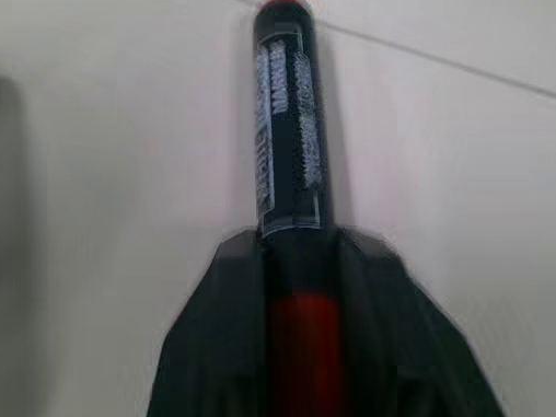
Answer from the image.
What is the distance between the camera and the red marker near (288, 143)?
10.1 centimeters

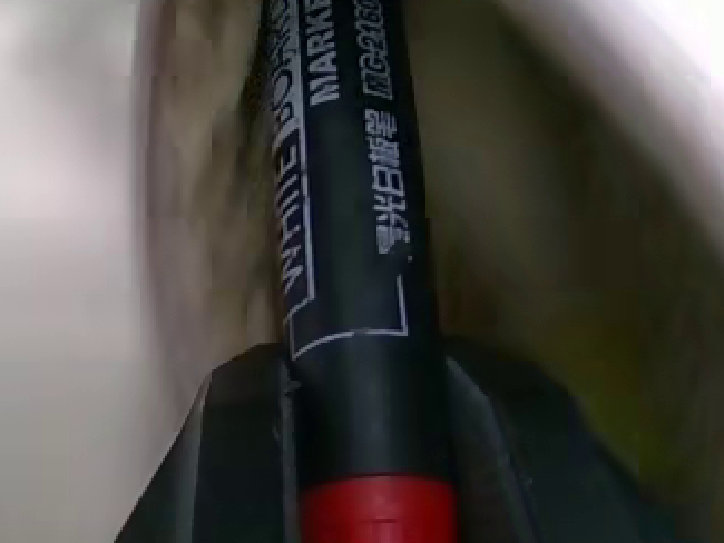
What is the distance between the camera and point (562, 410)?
7.7 centimeters

